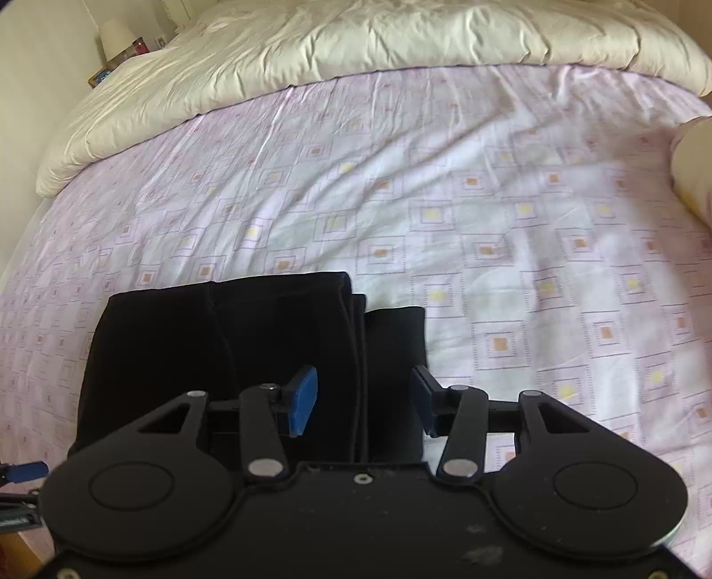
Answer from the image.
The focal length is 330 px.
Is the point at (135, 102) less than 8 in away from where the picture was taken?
nope
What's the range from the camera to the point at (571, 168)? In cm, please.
I'd estimate 28.6 cm.
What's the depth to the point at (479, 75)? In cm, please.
It's about 41.9 cm away.
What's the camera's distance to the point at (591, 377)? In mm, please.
It's roughly 190 mm from the lens.
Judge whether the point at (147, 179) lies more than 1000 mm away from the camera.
nope
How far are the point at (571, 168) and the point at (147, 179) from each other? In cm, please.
It's about 59.6 cm.
